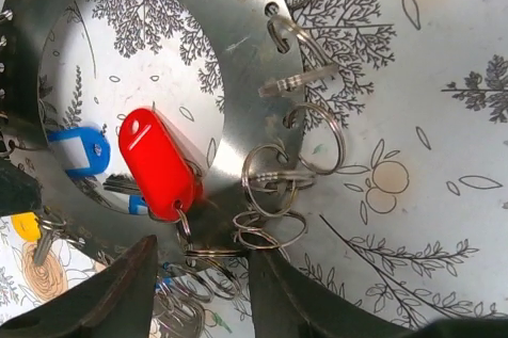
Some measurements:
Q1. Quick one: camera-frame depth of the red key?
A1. 0.15 metres

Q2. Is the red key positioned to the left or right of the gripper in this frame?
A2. left

